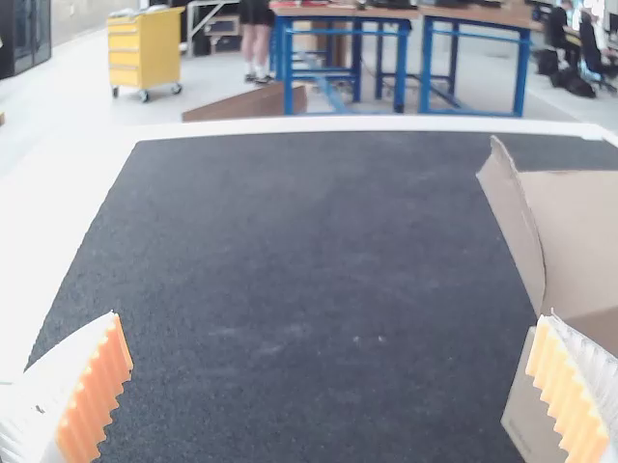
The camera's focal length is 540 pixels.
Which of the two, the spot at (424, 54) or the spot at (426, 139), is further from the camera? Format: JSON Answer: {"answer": "spot at (424, 54)"}
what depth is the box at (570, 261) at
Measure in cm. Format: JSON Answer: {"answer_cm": 32.5}
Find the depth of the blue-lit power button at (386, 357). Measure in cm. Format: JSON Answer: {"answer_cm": null}
